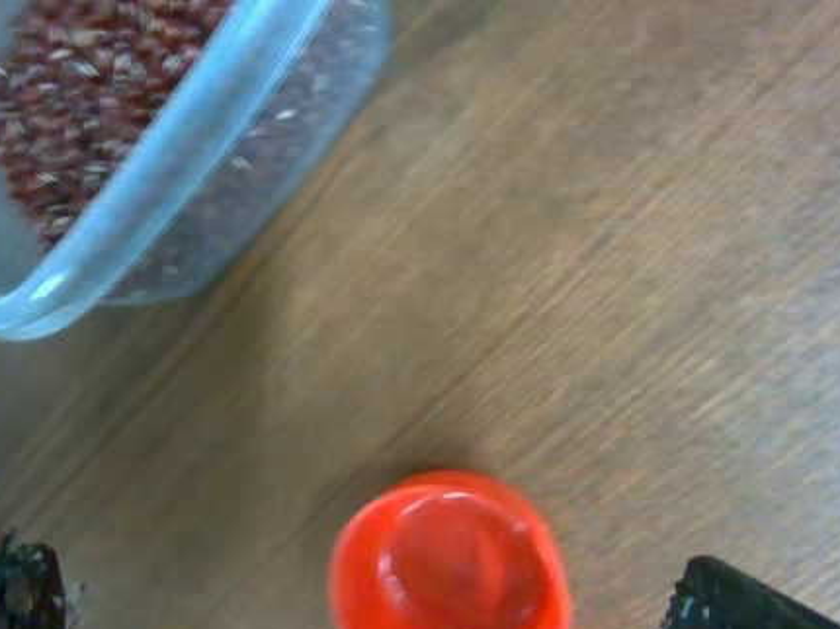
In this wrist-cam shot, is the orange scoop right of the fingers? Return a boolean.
True

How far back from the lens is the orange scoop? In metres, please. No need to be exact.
0.18

